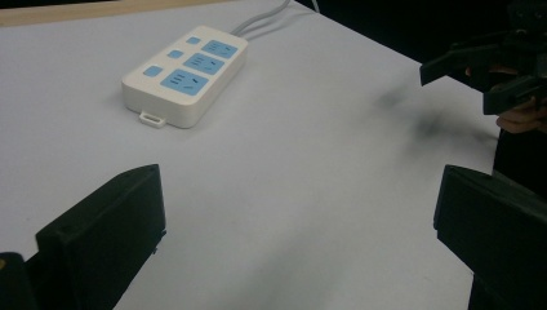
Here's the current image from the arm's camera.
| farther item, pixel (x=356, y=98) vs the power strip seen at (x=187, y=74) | pixel (x=356, y=98) |
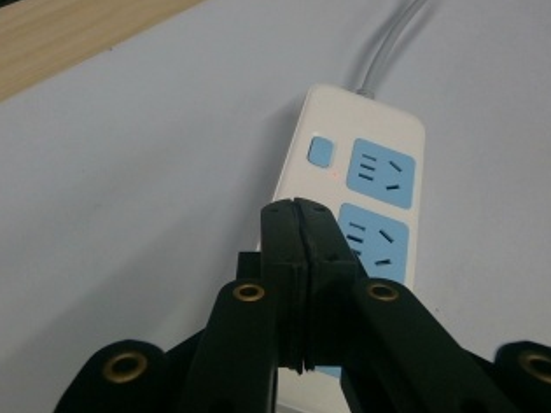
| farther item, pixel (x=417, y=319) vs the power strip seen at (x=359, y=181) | the power strip seen at (x=359, y=181) |
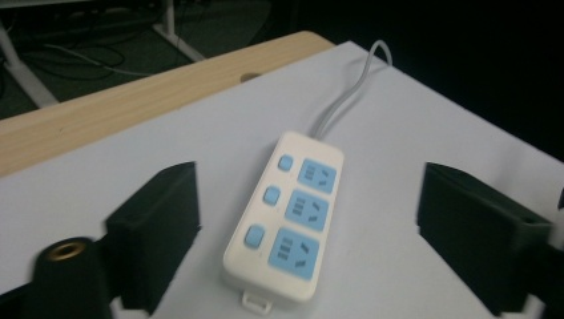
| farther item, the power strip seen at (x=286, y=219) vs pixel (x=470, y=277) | the power strip seen at (x=286, y=219) |
